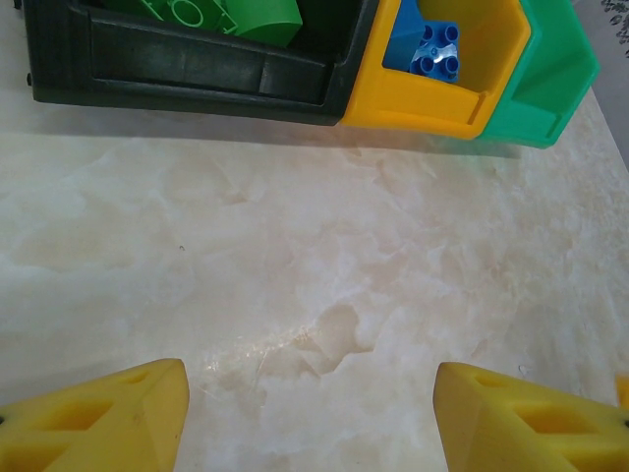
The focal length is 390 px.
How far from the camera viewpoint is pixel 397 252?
222mm

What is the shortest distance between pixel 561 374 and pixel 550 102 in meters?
0.213

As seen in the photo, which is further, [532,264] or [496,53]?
[532,264]

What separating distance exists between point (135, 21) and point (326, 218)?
0.117 m

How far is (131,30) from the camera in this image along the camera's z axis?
0.120 meters

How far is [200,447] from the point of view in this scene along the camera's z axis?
13.4 cm

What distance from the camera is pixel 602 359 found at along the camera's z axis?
325 millimetres

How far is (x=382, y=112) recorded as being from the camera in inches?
7.66

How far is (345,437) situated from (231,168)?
12.9cm

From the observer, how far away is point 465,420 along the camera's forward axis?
0.077 m

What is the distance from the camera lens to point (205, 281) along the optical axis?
0.153 meters

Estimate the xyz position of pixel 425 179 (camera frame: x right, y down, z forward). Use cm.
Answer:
(7.8, -4.0, 25.8)

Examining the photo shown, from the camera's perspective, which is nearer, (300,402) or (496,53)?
(300,402)

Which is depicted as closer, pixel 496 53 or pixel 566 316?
pixel 496 53

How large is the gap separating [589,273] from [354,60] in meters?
0.333

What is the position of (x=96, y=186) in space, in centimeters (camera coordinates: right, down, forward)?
(-7.8, -1.9, 14.1)

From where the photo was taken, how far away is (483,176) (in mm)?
304

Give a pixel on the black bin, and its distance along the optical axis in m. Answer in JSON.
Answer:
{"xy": [197, 69], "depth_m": 0.137}
